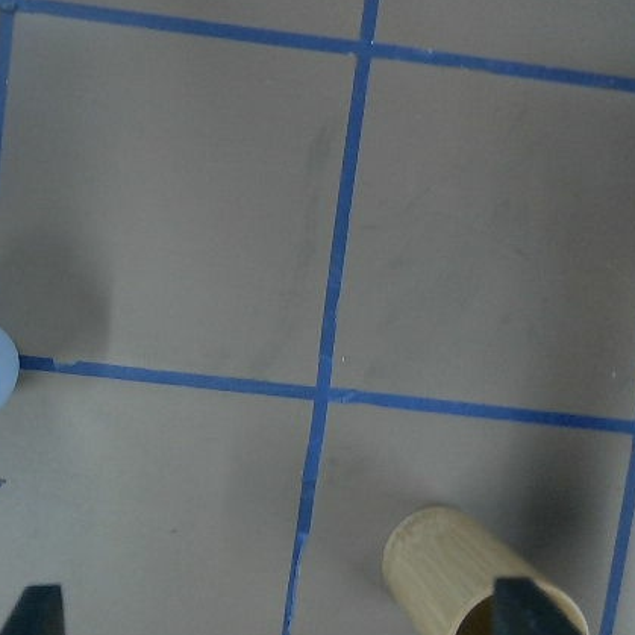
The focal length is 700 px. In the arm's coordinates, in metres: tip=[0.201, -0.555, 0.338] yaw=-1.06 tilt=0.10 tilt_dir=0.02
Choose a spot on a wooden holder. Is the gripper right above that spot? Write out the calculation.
Wooden holder: at (446, 561)
Spot straight below the gripper: (219, 412)
Error right in the image: about 0.135 m
Error up in the image: about -0.087 m
Image right, in the arm's axes = (cos(yaw), sin(yaw)) = (cos(-1.06), sin(-1.06)) = (0.489, -0.872)
Image up, in the arm's axes = (-sin(yaw), cos(yaw)) = (0.872, 0.489)
Move = error right * image right + error up * image up = 0.135 * (0.489, -0.872) + (-0.087) * (0.872, 0.489) = (-0.010, -0.160) m
Goal = tip + move = (0.201, -0.555) + (-0.010, -0.160) = (0.191, -0.715) m
Length of the move = sqrt((-0.010)^2 + (-0.160)^2) = 0.160 m
Lined up (within 0.02 m)? 0.160 >= 0.02, so no
